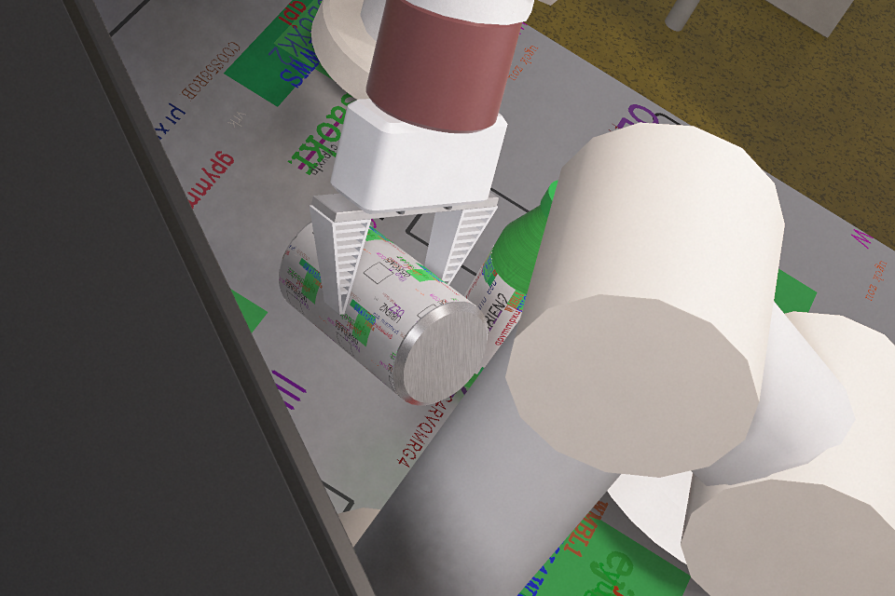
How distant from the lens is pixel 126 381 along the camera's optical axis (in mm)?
800

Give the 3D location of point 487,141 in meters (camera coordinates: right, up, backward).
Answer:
(0.022, 0.087, -1.138)

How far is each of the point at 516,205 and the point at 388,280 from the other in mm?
399

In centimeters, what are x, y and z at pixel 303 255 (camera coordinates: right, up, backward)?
(-8.3, 2.4, -118.2)

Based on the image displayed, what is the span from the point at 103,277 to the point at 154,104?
0.663m

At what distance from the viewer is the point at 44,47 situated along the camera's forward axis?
0.832 m

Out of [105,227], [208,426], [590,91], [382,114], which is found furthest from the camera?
[590,91]

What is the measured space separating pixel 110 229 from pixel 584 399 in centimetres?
19.9

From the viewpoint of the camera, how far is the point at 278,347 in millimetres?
1349

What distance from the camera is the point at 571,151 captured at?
5.230 ft

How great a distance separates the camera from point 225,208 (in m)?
1.414

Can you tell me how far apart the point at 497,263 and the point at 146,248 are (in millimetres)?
571

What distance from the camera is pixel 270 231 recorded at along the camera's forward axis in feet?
4.644

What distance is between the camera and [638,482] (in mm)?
1378

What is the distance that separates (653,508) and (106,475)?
0.609 m

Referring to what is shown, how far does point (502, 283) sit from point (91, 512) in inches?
20.58

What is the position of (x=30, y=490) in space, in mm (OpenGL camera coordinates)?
(-182, -84, -898)

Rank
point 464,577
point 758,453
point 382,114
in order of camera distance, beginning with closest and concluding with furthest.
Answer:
point 758,453
point 464,577
point 382,114

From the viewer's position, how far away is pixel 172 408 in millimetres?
768

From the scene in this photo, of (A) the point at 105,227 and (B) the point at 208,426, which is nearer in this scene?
(B) the point at 208,426

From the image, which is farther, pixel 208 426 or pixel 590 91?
pixel 590 91

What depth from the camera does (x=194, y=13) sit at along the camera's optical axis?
5.028ft

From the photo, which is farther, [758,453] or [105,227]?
[758,453]
